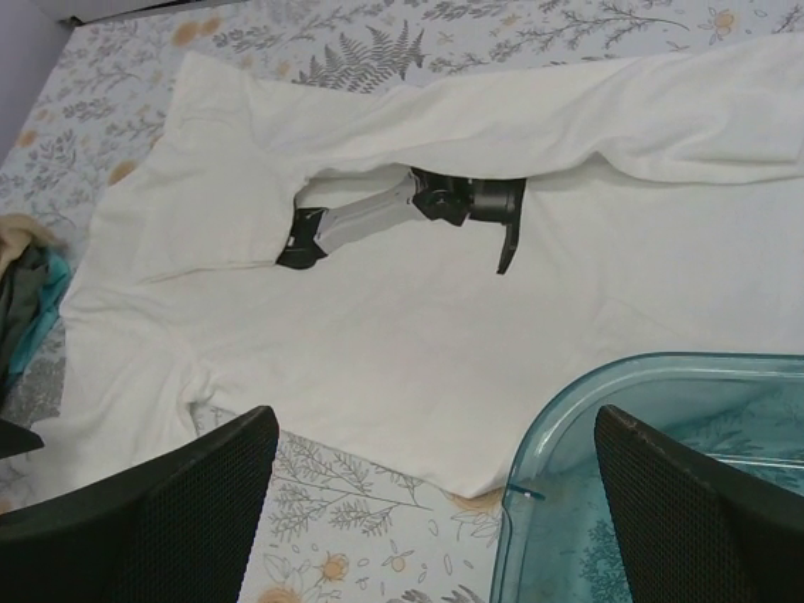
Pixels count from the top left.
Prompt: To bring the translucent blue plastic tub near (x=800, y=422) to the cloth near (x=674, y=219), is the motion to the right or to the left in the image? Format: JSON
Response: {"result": "left"}

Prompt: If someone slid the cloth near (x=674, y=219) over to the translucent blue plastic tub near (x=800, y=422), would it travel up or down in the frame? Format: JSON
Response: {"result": "down"}

